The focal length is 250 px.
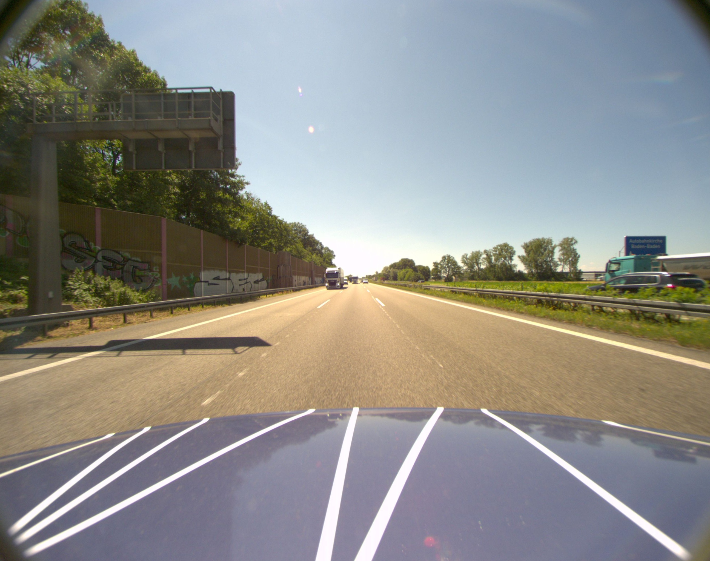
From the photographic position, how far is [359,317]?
36.3 feet

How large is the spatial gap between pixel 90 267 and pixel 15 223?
3.22 m

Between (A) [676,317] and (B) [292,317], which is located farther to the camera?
(B) [292,317]

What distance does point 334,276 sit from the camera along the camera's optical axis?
4432 centimetres

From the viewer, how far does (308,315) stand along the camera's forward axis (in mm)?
11931

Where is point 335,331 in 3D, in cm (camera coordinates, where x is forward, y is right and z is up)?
(809, -69, -157)

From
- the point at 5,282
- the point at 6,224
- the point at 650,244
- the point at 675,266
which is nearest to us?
the point at 5,282

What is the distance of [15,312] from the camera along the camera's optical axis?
875 cm

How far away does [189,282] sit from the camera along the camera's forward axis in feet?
62.6

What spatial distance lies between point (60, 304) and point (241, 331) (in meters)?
7.16

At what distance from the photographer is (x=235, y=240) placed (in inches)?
963

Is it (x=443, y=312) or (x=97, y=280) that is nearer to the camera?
(x=443, y=312)

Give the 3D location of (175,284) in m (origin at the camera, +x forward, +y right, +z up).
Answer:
(17.56, -12.72, -0.07)

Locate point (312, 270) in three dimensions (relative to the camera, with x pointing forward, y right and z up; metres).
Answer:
(61.24, -10.86, 3.08)

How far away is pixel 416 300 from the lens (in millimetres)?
17787

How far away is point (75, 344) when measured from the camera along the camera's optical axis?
24.3 feet

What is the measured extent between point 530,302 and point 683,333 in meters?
6.87

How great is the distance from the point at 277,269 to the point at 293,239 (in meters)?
22.8

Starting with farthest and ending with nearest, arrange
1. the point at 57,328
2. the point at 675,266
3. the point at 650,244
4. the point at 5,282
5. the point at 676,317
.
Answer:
the point at 650,244
the point at 675,266
the point at 5,282
the point at 57,328
the point at 676,317

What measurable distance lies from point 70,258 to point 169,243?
4667mm

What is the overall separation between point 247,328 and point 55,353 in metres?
4.66

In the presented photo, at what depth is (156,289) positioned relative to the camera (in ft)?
53.2

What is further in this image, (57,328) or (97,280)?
(97,280)
